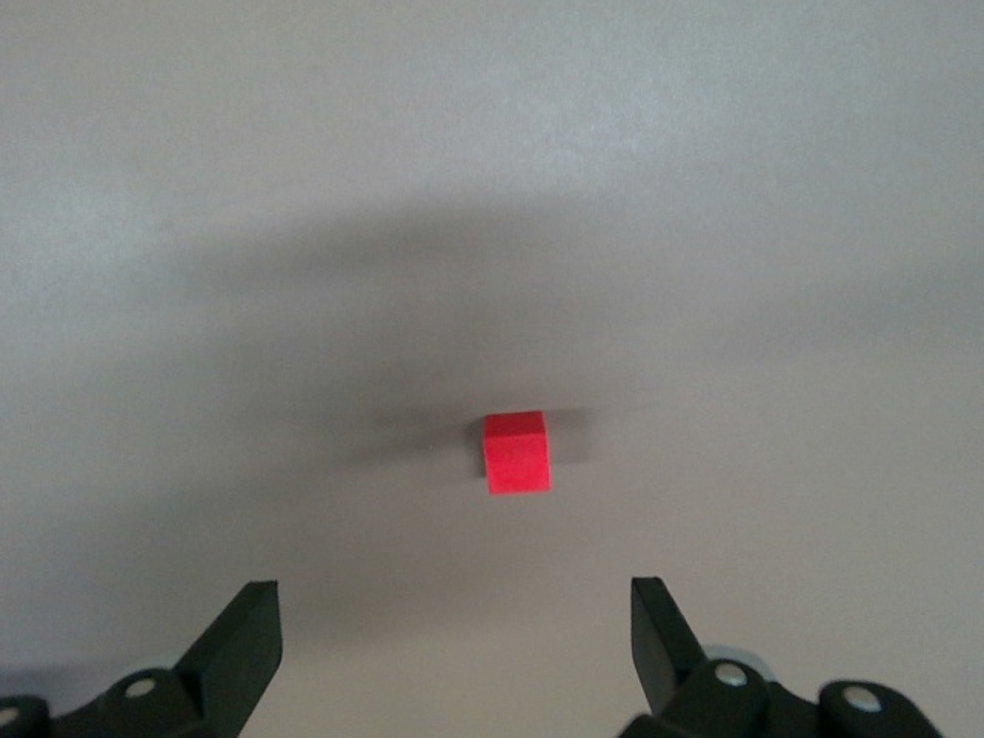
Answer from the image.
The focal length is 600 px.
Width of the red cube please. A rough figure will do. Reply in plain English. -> The real-world width of the red cube is close to 35 millimeters.
